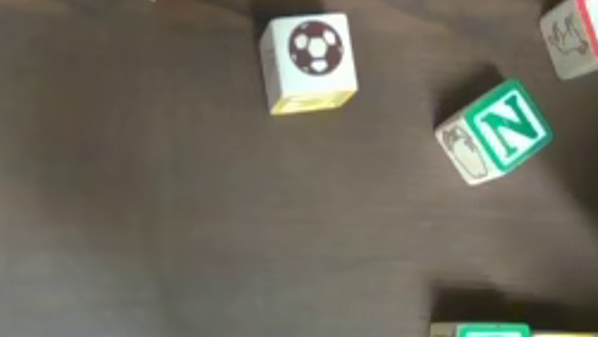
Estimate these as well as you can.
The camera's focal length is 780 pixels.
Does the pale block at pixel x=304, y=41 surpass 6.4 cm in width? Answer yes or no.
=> No.
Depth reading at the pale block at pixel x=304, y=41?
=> 29.4 cm.
